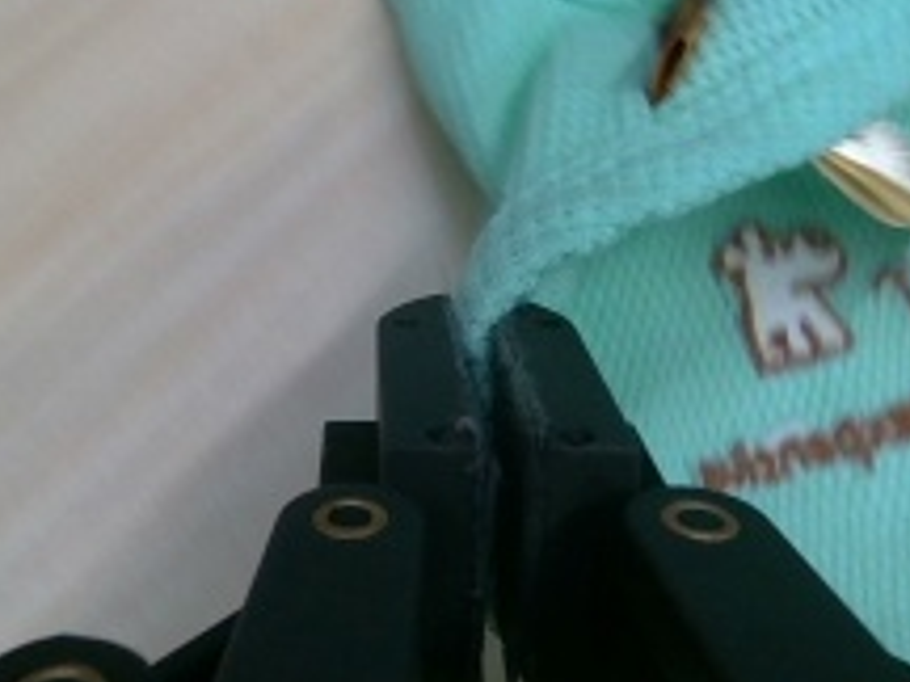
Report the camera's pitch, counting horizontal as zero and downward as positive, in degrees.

about 70 deg

